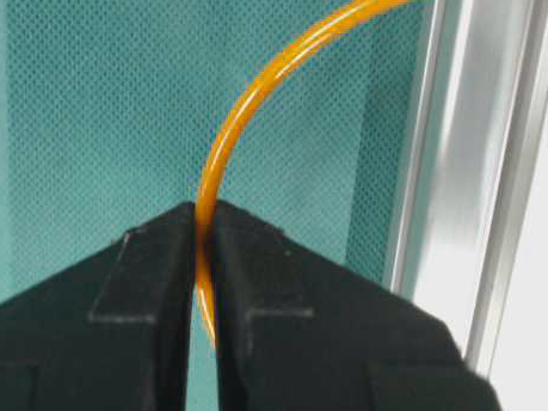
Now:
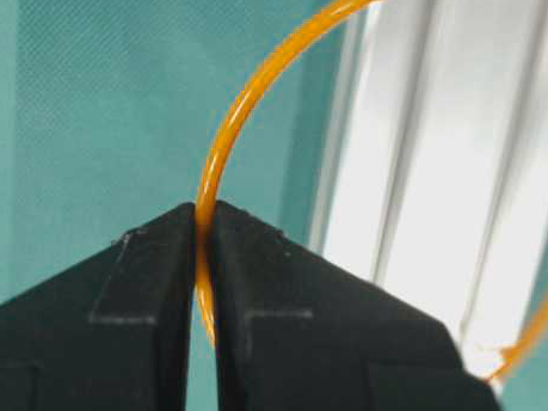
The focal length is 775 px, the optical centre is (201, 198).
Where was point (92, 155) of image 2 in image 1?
[105, 204]
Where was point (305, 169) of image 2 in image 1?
[369, 214]
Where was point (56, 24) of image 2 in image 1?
[55, 45]
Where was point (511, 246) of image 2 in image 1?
out of view
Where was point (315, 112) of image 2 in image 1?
[382, 145]
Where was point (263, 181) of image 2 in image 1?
[317, 230]
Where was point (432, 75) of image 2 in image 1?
[541, 97]
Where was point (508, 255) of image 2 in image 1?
out of view
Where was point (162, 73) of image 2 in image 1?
[188, 101]
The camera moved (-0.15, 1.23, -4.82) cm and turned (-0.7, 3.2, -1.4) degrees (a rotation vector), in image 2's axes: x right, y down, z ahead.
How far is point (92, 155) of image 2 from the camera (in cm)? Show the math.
Match in image 1: (105, 204)
Lens distortion: small
With the camera's turn undone = (105, 204) rotated by (0.7, -3.2, 1.4) degrees = (61, 192)
Shift in y = 192 - 155 = 37 px
Pixels from centre = 192 - 198 = -6 px
Depth = (focal length × move down - pixels from centre × move ahead) / shift = (775 × 1.23 - (-6) × (-4.82)) / 37 = (953.25 - 28.92) / 37 = 924.33 / 37 = 25.0 cm
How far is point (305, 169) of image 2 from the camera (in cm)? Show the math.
Match in image 1: (369, 214)
Lens distortion: small
With the camera's turn undone = (369, 214) rotated by (0.7, -3.2, 1.4) degrees = (324, 208)
Shift in y = 208 - 169 = 39 px
Pixels from centre = 208 - 198 = 10 px
Depth = (focal length × move down - pixels from centre × move ahead) / shift = (775 × 1.23 - 10 × (-4.82)) / 39 = (953.25 - (-48.2)) / 39 = 1001.45 / 39 = 25.7 cm
